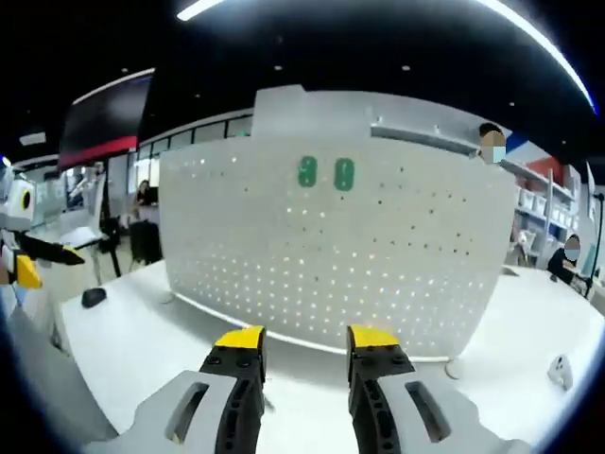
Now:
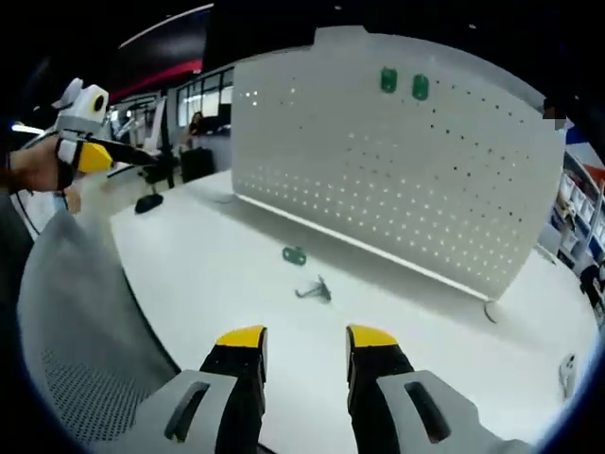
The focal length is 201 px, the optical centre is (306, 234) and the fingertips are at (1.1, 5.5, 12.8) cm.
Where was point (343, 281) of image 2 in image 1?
[288, 387]
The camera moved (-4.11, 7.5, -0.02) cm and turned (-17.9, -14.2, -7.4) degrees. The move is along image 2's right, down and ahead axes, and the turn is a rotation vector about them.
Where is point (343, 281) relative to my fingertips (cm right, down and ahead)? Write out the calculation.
In image 1: (288, 387)
Lens distortion: too large to triangulate
Depth ≈ 30.7 cm
Right of the camera ≈ 5.9 cm
Down from the camera ≈ 7.5 cm
Offset = (right, down, depth) - fingertips = (5.9, 7.5, 30.7) - (1.1, 5.5, 12.8) = (4.8, 2.0, 17.9) cm
Would closing now pinch that exact spot? no
